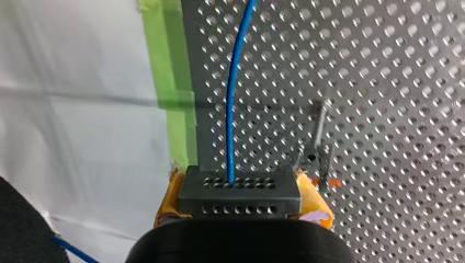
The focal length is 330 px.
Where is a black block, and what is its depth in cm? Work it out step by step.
Pixel: (239, 190)
Endpoints: (180, 192), (298, 192)
Size in the image = 298 - 180 = 118 px
True size ≈ 4.0 cm
Depth = focal length × true size / size in the image = 330 × 4.0 / 118 = 11.2 cm
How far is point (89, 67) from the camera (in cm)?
43.6
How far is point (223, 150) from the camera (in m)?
0.422
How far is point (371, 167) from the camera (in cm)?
37.4
